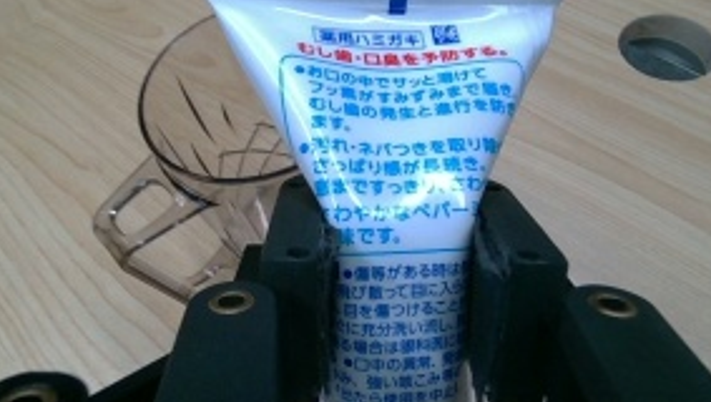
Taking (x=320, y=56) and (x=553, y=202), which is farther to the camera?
(x=553, y=202)

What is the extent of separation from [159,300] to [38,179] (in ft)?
0.364

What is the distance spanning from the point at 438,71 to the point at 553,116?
213 millimetres

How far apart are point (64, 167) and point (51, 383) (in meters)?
0.272

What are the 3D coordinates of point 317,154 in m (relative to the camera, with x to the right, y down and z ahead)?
(-0.006, -0.007, 0.087)

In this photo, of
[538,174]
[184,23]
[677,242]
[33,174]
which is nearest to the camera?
[677,242]

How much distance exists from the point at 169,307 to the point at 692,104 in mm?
273

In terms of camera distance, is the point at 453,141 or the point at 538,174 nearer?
the point at 453,141

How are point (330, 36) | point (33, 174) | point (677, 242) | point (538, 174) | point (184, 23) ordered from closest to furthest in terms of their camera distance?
point (330, 36)
point (677, 242)
point (538, 174)
point (33, 174)
point (184, 23)

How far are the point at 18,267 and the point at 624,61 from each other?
1.085 ft

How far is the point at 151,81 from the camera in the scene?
17.9cm

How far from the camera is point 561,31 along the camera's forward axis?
0.309 metres

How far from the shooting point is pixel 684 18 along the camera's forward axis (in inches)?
11.98

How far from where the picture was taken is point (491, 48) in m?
0.087

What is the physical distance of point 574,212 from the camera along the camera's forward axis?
0.251 meters

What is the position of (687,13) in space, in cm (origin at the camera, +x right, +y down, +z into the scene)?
(18.5, -10.5, 30.6)

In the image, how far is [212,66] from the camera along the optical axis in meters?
0.205

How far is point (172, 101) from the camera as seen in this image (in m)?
0.190

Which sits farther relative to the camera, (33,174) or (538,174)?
(33,174)

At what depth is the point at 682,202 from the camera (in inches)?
9.74

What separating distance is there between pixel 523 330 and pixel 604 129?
0.226m

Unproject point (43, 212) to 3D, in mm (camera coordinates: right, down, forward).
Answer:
(-164, 6, 284)

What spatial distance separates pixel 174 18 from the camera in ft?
1.157
